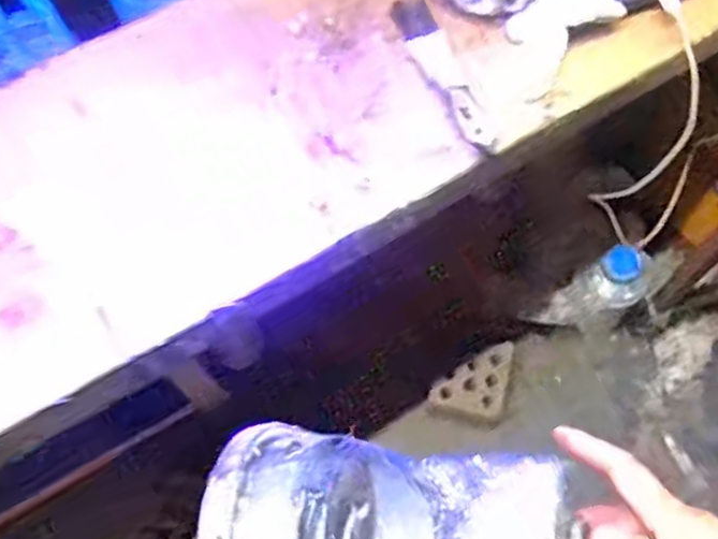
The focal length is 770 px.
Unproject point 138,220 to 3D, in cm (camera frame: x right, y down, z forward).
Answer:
(-14.5, -3.2, 53.9)

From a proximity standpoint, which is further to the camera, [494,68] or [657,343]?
[657,343]

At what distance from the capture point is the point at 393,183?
53.0 cm

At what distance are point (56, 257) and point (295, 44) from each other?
0.223 metres

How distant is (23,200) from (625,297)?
74.7 centimetres

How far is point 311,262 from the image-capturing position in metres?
0.520

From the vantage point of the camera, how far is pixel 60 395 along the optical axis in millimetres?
498

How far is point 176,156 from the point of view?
55.8 cm

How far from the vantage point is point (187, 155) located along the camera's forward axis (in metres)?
0.558

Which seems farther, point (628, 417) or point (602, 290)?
point (628, 417)

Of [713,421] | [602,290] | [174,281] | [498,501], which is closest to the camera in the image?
[498,501]

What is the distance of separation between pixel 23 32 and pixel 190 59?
16.1 centimetres

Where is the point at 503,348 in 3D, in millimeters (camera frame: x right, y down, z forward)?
(214, 116, 1115)

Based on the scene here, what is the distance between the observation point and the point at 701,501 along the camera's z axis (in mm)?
1096

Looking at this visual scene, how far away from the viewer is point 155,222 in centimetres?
53.9

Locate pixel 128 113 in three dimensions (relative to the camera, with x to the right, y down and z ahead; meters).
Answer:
(-0.161, -0.110, 0.572)

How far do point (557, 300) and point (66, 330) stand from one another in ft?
2.368

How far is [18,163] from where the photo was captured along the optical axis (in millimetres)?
556

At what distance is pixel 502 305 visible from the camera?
3.623 feet

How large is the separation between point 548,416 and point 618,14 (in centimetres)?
72.8

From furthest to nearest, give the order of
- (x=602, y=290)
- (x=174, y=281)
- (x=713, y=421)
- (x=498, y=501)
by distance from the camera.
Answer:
1. (x=713, y=421)
2. (x=602, y=290)
3. (x=174, y=281)
4. (x=498, y=501)

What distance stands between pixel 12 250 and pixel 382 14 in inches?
12.02

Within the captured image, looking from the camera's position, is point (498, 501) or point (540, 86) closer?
point (498, 501)
